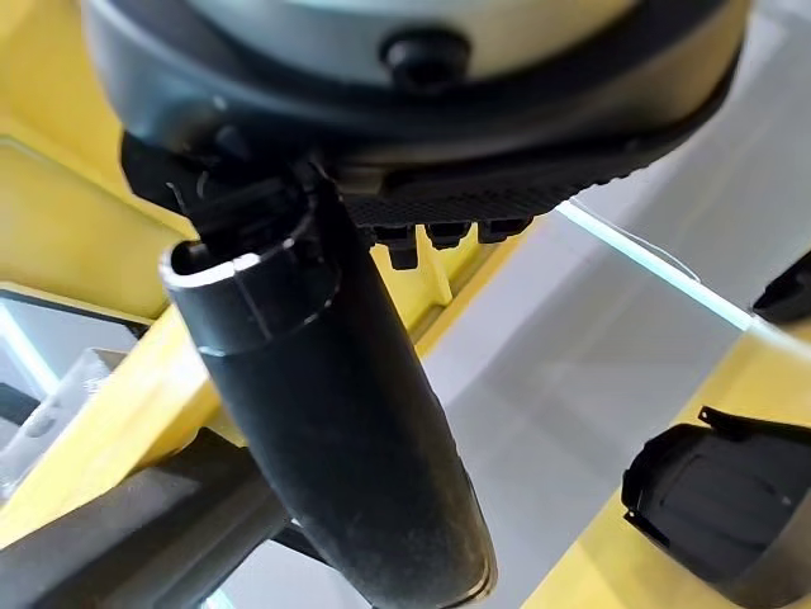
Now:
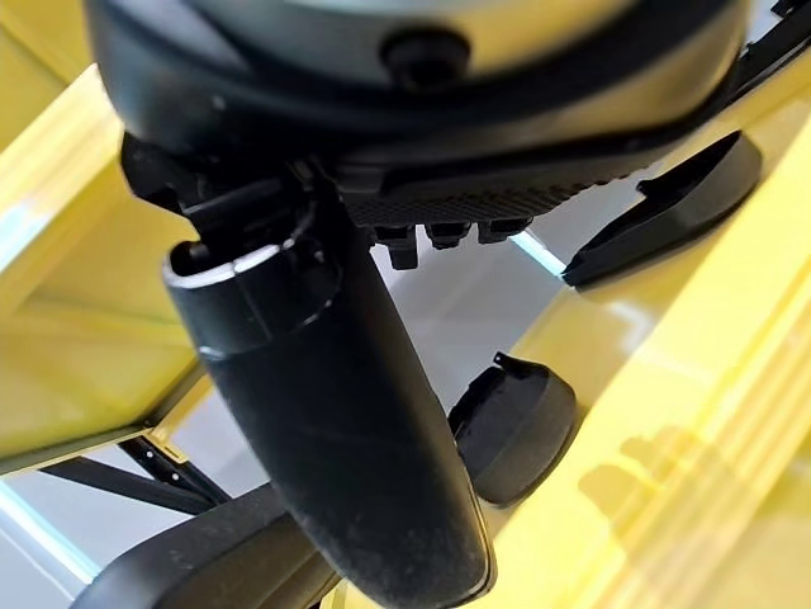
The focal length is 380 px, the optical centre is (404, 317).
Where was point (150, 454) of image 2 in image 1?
hidden
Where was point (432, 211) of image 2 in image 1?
on the gripper
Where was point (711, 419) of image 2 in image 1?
out of view
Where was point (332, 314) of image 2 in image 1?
on the gripper
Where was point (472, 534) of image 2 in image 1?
on the gripper
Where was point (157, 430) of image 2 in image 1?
hidden
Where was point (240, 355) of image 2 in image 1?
on the gripper
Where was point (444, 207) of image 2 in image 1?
on the gripper
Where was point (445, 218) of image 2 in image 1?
on the gripper
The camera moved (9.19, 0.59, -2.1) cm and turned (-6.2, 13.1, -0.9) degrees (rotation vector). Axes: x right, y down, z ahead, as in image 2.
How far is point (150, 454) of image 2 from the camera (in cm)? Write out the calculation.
In image 1: hidden, so can't triangulate
Depth: about 59.9 cm
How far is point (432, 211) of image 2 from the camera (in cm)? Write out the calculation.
In image 1: it moves with the camera, so can't triangulate
Depth: about 7.1 cm
